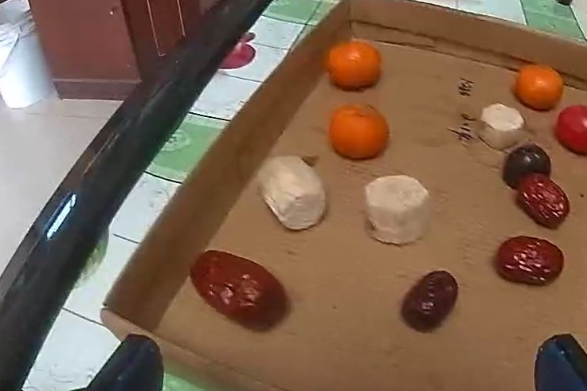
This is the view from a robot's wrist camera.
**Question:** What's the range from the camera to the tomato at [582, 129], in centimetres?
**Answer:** About 27.3 centimetres

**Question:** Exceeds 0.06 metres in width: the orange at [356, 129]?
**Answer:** No

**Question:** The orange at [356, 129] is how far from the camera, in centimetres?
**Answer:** About 25.9 centimetres

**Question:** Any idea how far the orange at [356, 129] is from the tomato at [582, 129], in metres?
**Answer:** About 0.140 metres

